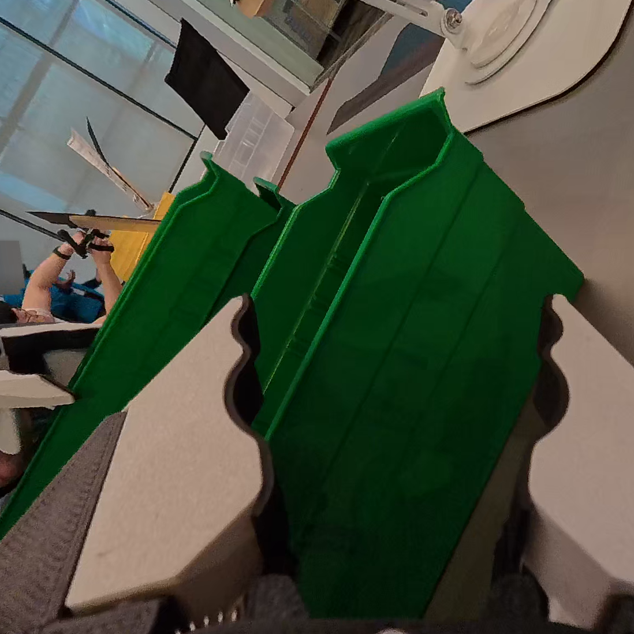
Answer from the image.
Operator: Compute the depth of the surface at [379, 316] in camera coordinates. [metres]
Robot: about 0.143 m
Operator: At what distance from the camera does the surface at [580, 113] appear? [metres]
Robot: about 0.234 m
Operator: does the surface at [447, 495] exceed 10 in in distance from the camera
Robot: no
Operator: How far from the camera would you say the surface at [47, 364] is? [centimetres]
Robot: about 40.6 cm
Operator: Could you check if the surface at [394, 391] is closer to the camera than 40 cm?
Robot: yes
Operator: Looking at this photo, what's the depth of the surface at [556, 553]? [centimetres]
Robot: about 6.1 cm
